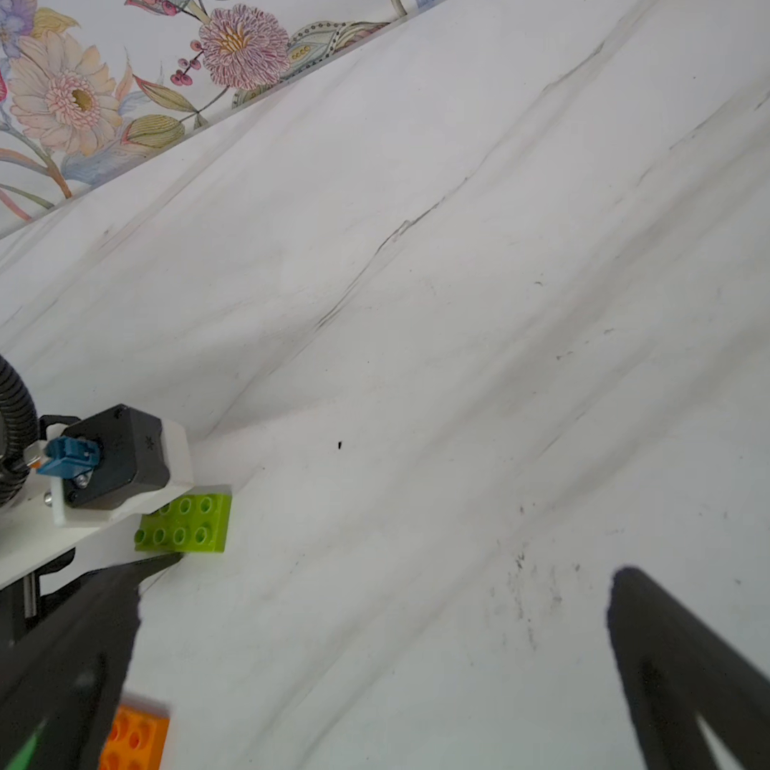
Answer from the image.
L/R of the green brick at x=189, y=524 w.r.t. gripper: left
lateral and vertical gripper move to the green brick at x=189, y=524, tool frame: left 11.4cm / down 14.3cm
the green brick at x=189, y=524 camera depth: 29.5cm
